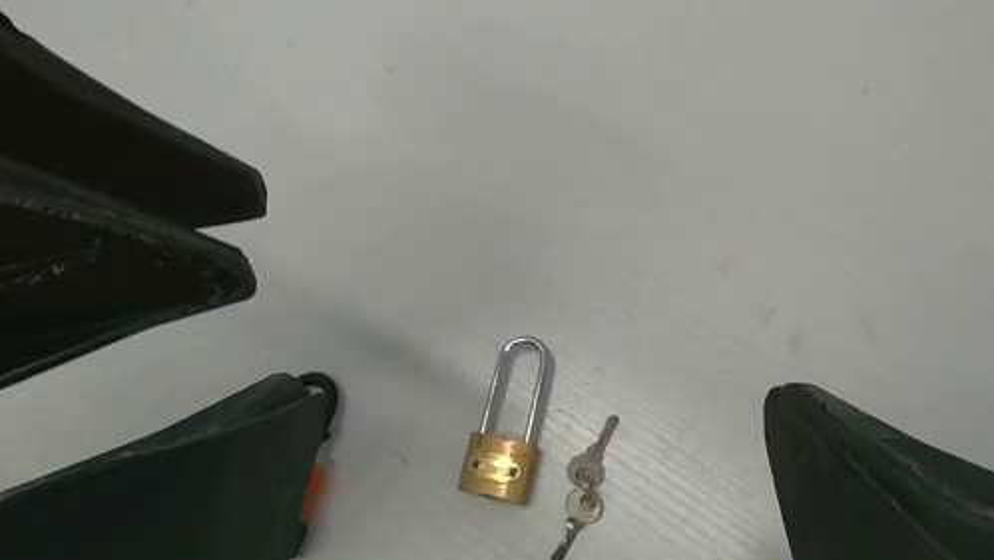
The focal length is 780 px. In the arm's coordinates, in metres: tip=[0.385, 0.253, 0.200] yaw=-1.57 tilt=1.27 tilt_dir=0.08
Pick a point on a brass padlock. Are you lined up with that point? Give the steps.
Brass padlock: pixel (498, 471)
Going straight down, the gripper lands at: (651, 515)
Gap right in the image ≈ -0.062 m
Gap up in the image ≈ 0.018 m
Image right, in the arm's axes = (cos(yaw), sin(yaw)) = (cos(-1.57), sin(-1.57)) = (0.001, -1.000)
Image up, in the arm's axes = (-sin(yaw), cos(yaw)) = (1.000, 0.001)
Move = gap right · image right + gap up · image up = -0.062 · (0.001, -1.000) + 0.018 · (1.000, 0.001) = (0.018, 0.062) m
Goal = tip + move = (0.385, 0.253) + (0.018, 0.062) = (0.403, 0.315) m
Distance to move = √(0.018² + 0.062²) = 0.065 m
Lined up (within 0.02 m)? 0.065 ≥ 0.02, so no
